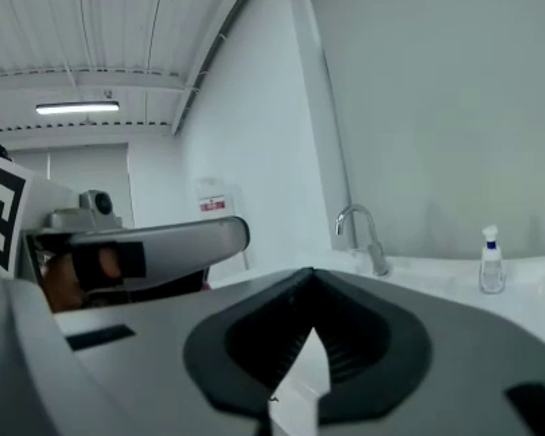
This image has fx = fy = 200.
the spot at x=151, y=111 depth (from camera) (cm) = 312
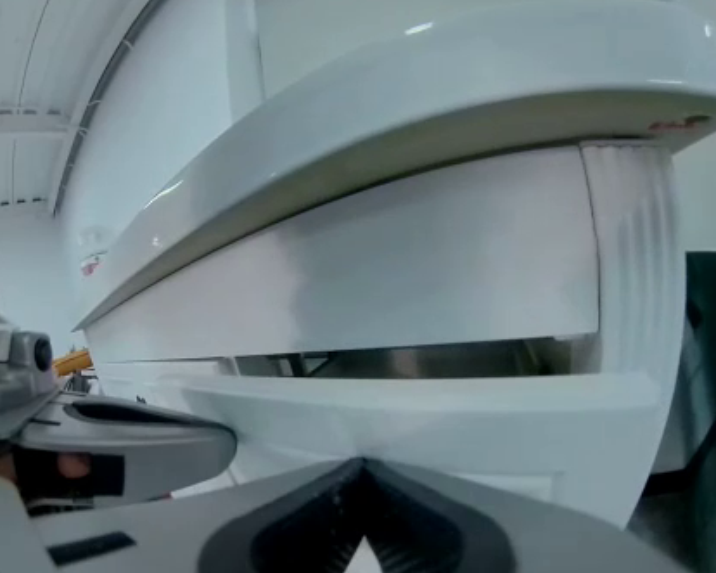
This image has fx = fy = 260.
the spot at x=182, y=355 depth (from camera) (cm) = 25
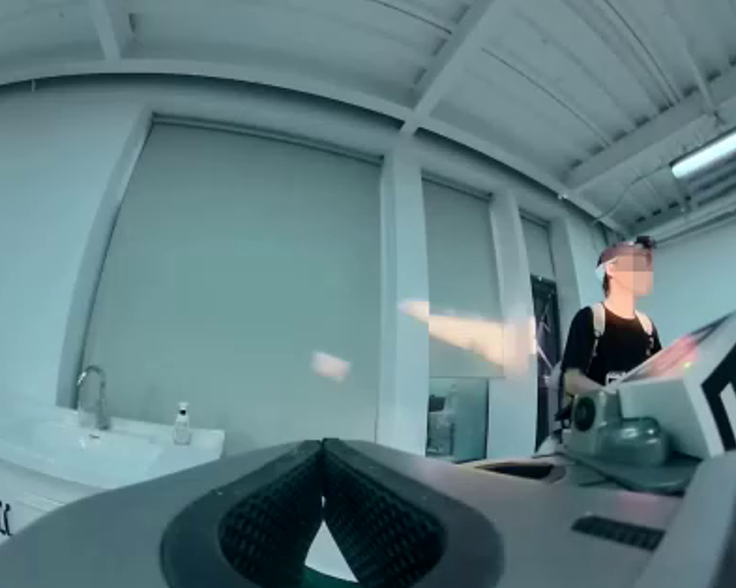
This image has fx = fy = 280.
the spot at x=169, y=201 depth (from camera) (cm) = 123
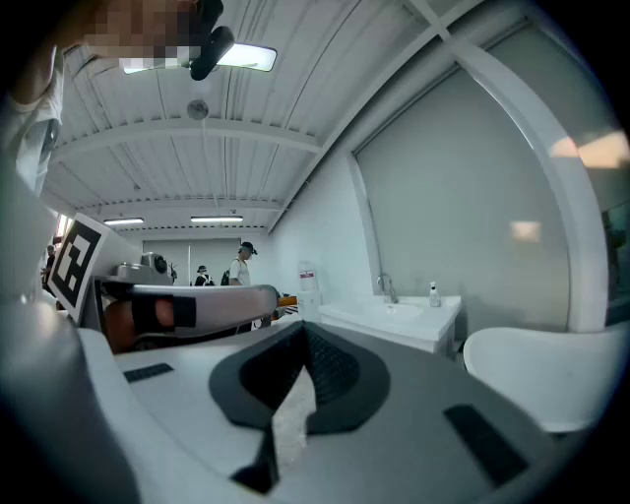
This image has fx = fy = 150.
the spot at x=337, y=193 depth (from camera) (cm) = 177
